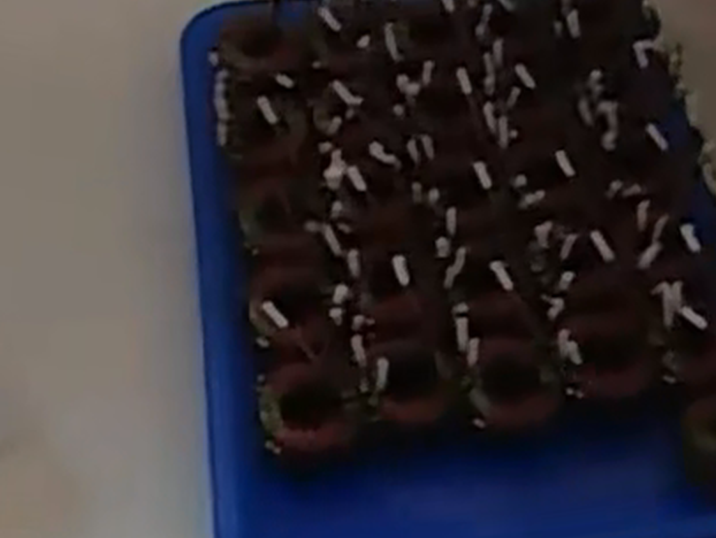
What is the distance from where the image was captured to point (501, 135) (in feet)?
1.888

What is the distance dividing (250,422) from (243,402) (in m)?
0.013

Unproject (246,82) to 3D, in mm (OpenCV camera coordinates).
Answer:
(-55, -92, 653)

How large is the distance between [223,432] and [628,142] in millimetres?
228

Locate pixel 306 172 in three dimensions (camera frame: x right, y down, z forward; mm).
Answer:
(-23, -45, 609)

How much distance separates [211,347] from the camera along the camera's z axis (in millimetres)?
584

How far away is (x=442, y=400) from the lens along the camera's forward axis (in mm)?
542

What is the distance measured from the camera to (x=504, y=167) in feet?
1.933

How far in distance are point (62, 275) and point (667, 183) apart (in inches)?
11.48

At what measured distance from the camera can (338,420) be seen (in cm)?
53.6

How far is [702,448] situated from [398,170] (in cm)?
17.8

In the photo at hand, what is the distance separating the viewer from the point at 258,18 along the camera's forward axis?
691 mm

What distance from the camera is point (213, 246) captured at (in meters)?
0.621

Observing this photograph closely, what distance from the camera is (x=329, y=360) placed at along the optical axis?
21.68 inches

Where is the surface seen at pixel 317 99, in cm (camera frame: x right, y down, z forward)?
(-2.0, -8.4, 64.9)

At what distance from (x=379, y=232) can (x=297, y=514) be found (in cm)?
13.5

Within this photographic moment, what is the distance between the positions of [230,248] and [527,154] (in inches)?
5.75

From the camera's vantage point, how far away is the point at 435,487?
0.544 m
